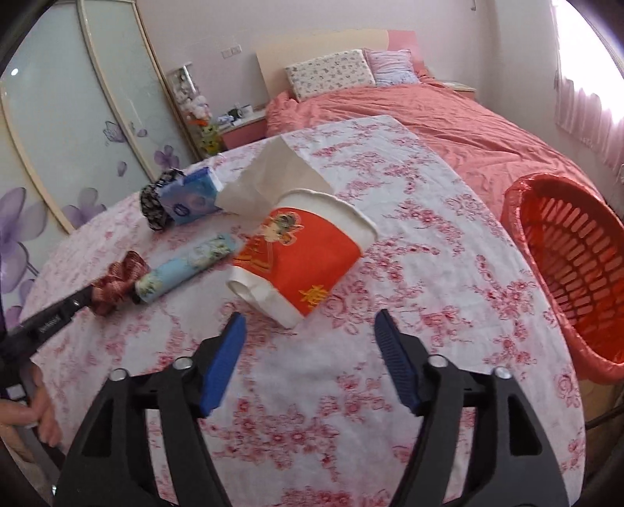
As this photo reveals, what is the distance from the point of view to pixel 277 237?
0.466 feet

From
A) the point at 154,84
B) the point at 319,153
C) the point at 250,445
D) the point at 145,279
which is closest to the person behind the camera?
the point at 250,445

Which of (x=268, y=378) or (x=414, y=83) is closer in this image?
(x=268, y=378)

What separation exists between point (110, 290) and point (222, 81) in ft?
7.292

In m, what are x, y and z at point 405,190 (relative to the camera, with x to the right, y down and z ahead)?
(0.091, -0.062, 0.214)

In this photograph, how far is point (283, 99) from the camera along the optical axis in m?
1.564

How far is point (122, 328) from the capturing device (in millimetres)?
177

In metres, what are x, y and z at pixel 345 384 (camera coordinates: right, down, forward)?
(0.019, 0.071, 0.117)

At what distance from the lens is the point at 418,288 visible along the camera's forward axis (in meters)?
0.145

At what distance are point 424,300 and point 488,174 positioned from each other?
69.4cm

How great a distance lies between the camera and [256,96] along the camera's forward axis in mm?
1789

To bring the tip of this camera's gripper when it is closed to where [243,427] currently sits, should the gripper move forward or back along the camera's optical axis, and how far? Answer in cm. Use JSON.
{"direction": "back", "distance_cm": 2.0}

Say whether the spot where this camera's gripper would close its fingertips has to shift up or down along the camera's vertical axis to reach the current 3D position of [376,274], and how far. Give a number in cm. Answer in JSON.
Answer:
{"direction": "up", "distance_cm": 2.3}

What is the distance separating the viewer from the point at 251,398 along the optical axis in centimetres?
12.1

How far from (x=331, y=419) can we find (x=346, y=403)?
12mm

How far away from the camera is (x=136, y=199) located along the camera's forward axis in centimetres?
40.4

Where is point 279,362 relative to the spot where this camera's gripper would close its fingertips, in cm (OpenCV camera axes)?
(-2.0, 2.8, 0.5)

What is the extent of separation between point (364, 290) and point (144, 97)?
6.944 ft

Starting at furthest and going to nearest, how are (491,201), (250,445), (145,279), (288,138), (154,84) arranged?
(154,84) → (491,201) → (288,138) → (145,279) → (250,445)

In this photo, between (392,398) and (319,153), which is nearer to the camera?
(392,398)

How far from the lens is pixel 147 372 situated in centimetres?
14.2

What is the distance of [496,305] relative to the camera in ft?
0.393

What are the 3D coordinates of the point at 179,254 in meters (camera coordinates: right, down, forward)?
(-0.140, 0.000, 0.229)

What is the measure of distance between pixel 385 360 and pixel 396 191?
16.8 centimetres

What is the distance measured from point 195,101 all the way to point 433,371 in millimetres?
2265

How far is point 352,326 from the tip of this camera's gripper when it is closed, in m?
0.027

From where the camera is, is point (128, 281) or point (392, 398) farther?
point (128, 281)
